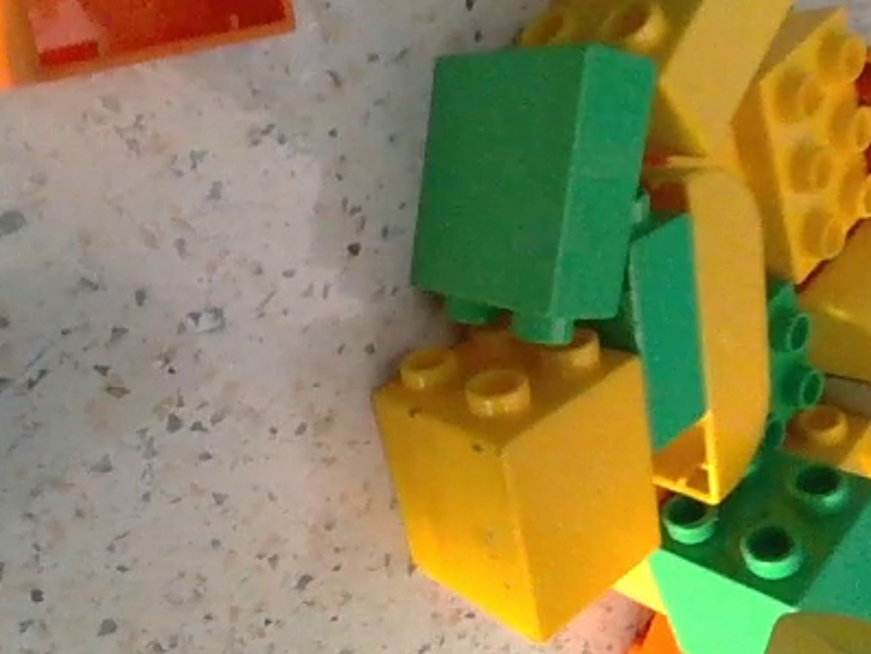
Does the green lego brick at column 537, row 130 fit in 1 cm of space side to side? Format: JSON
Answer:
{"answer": false}
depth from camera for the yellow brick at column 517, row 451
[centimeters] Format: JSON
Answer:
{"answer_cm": 12.3}
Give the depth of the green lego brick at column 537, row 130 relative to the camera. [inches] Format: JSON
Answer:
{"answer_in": 4.8}
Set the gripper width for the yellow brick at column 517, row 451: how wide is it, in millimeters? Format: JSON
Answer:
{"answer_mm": 43}
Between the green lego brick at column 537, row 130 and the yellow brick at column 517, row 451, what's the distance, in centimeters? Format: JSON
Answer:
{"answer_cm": 4.6}
